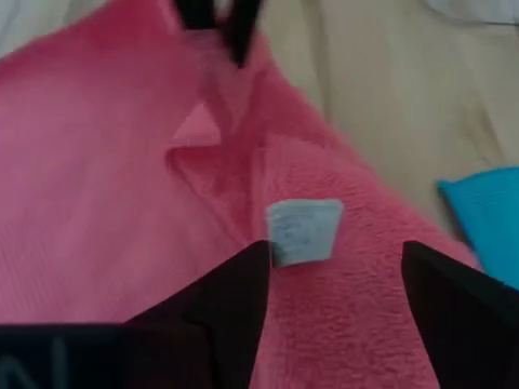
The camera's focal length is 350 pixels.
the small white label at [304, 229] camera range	4.6 inches
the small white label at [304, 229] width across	0.9 inches
